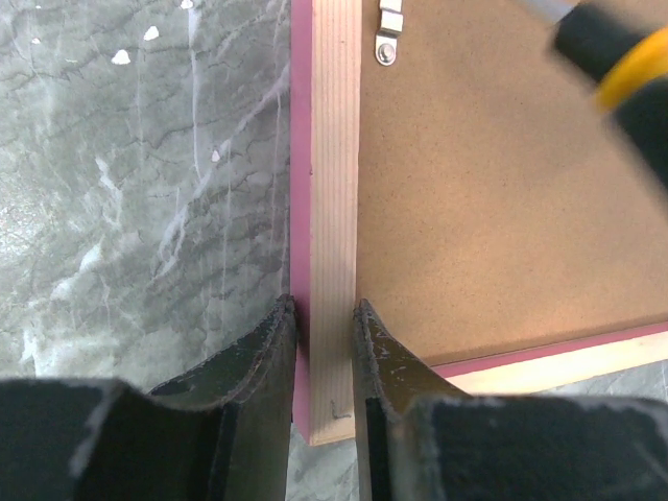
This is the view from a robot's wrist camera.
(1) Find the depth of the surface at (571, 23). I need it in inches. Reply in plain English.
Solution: It's about 3.6 in away.
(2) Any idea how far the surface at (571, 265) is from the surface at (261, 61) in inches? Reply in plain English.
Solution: They're about 6.1 in apart.
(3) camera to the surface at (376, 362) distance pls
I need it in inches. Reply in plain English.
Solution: The depth is 3.5 in.
